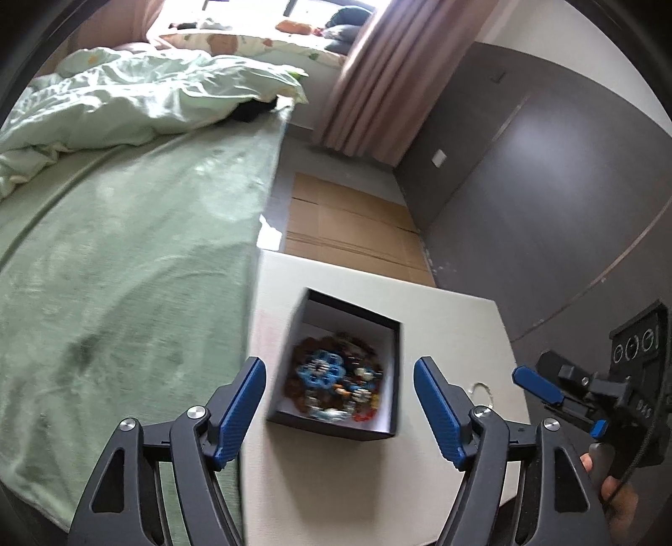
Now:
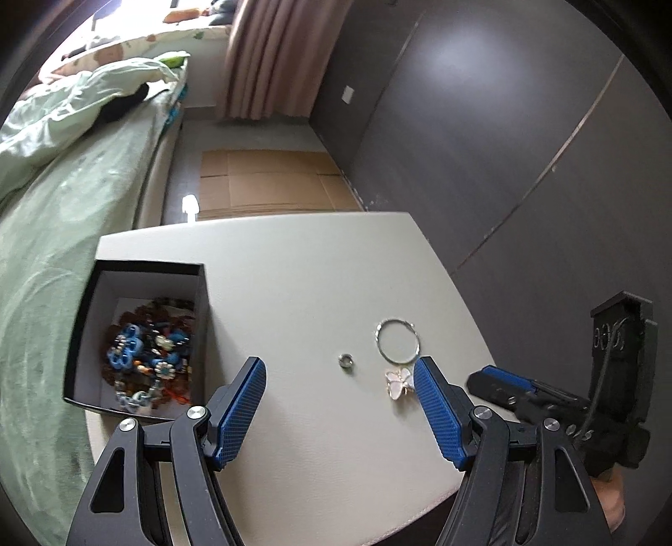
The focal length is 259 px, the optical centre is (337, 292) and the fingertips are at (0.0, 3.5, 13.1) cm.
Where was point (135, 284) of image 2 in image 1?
[329, 317]
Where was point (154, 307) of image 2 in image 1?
[343, 341]
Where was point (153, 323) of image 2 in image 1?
[349, 356]
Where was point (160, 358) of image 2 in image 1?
[359, 385]
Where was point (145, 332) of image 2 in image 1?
[346, 362]
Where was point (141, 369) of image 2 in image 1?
[341, 391]
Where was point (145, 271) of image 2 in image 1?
[342, 310]
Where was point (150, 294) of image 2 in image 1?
[333, 327]
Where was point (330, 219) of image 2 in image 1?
[437, 294]
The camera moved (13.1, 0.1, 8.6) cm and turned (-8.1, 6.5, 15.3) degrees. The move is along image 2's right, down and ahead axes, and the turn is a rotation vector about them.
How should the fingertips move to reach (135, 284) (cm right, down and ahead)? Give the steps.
Match in image 1: (329, 317)
Lens distortion: too large to triangulate
Depth ≈ 16.6 cm
Right of the camera ≈ -16.8 cm
Down from the camera ≈ -0.7 cm
Offset = (right, down, depth) - fingertips = (-16.8, -0.7, 16.6) - (0.0, 3.5, 13.1) = (-16.8, -4.2, 3.5) cm
Between the fingers? no
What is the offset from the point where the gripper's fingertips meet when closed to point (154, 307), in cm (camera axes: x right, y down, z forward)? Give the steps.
Match in image 1: (343, 341)
Lens distortion: too large to triangulate
Depth ≈ 17.0 cm
Right of the camera ≈ -14.7 cm
Down from the camera ≈ 1.2 cm
Offset = (right, down, depth) - fingertips = (-14.7, 1.2, 17.0) - (0.0, 3.5, 13.1) = (-14.7, -2.3, 3.9) cm
Between the fingers? no
